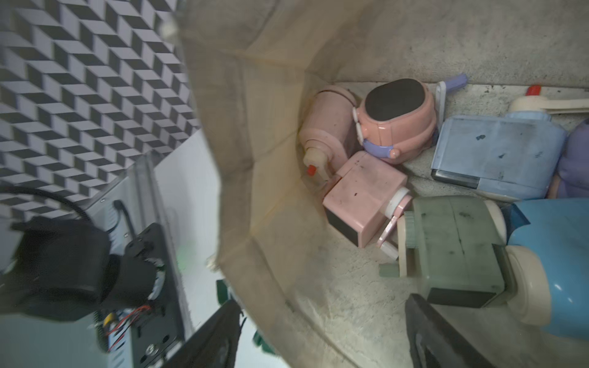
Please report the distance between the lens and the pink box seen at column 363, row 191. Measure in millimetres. 183
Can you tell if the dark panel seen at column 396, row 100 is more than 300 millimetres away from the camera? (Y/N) N.
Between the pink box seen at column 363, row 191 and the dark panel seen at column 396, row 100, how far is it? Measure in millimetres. 81
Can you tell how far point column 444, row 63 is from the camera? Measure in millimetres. 209
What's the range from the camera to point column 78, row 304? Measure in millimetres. 207
